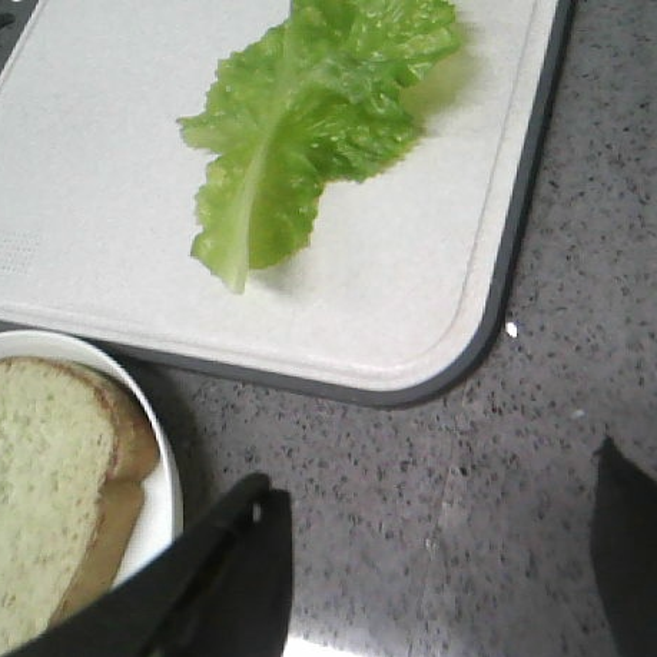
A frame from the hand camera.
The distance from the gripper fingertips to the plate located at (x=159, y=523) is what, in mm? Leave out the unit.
187

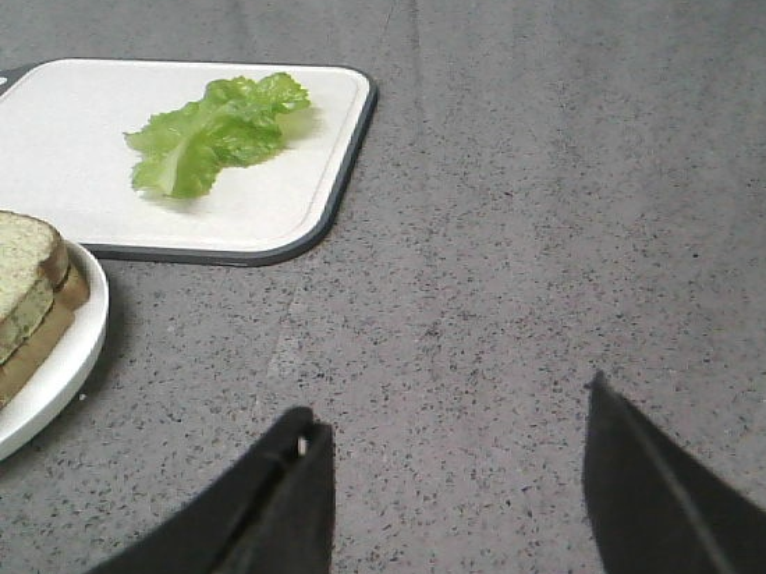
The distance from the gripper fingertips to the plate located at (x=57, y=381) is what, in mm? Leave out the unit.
310

